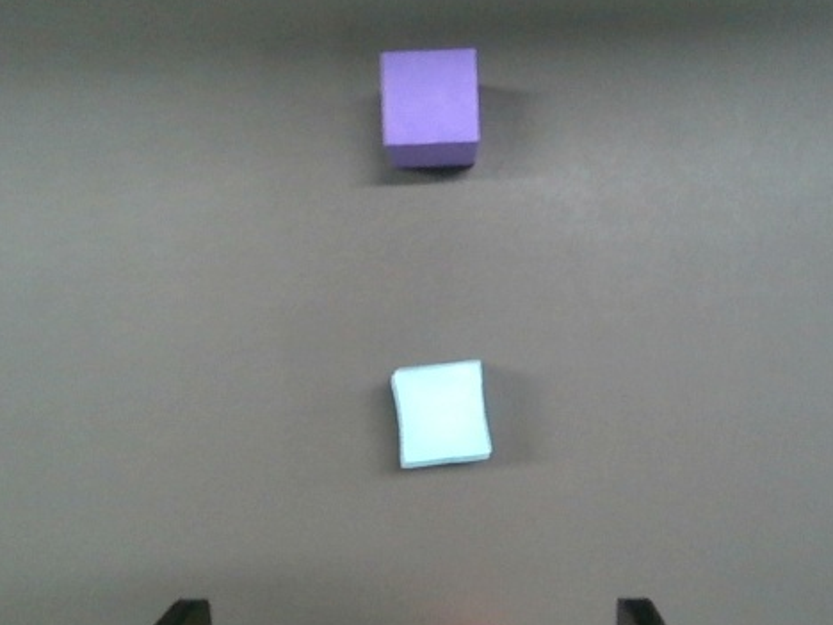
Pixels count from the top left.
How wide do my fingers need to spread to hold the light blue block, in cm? Around 5.9 centimetres across.
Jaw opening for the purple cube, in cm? Looks like 6.3 centimetres.
